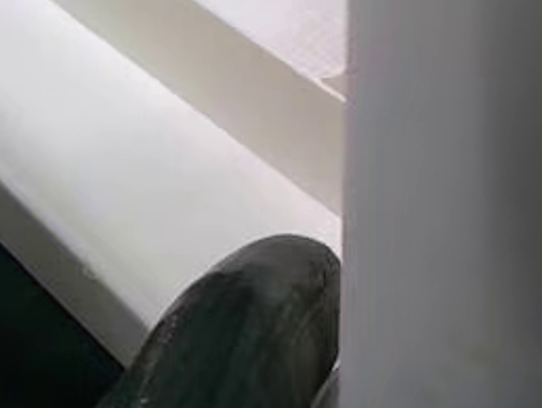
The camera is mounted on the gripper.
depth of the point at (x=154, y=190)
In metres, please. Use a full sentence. The distance from the camera to the point at (x=154, y=190) is 0.158 m.
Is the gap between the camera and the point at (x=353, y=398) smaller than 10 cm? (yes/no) yes
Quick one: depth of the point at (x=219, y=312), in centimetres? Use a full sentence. From the lens, the point at (x=219, y=312) is about 7.1 cm away.
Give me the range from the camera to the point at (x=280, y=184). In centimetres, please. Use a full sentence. The distance between the lens and the point at (x=280, y=184) is 15.9 cm.
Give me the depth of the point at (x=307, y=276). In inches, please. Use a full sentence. Along the camera's viewing axis, the point at (x=307, y=276) is 3.0 in out.
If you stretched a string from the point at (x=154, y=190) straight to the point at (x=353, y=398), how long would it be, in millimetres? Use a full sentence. The distance separating the point at (x=154, y=190) and the point at (x=353, y=398) is roughly 97 mm.
